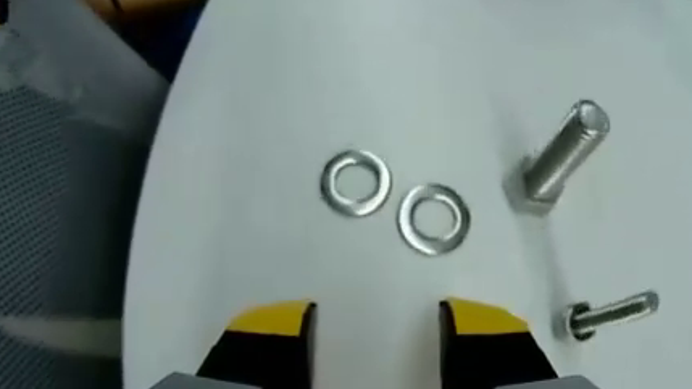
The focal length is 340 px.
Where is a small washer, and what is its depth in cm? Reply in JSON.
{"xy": [434, 246], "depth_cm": 15.7}
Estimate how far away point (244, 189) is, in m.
0.172
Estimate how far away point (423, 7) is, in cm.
26.3
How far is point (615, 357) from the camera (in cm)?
12.0
